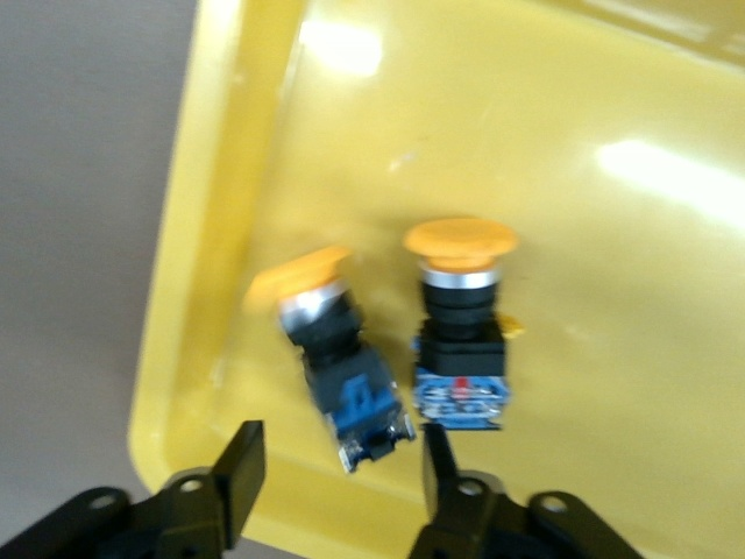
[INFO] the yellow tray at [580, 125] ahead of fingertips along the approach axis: 1.3 cm
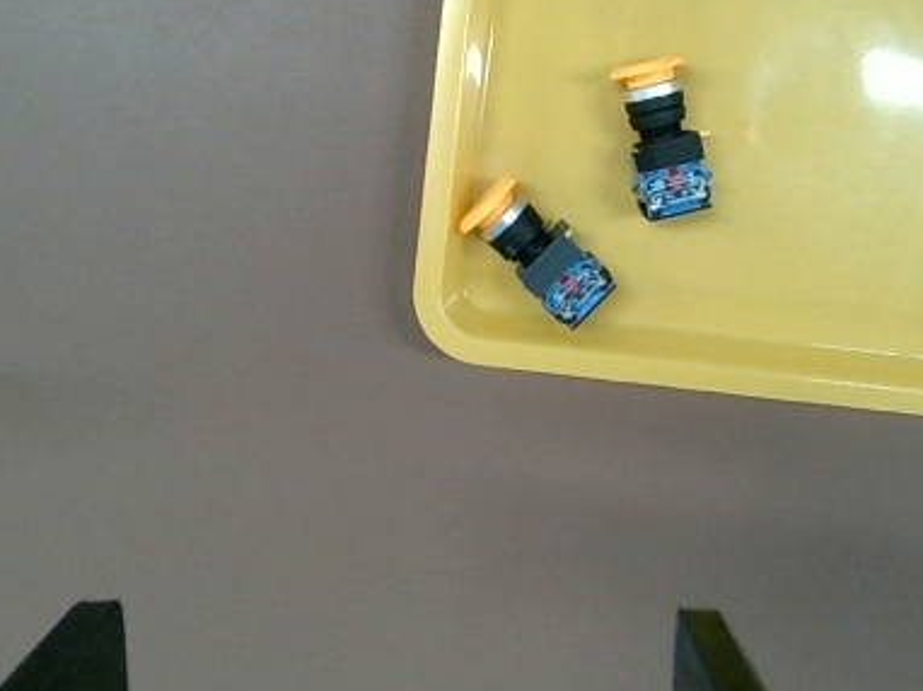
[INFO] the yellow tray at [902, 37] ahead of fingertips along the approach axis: 32.9 cm
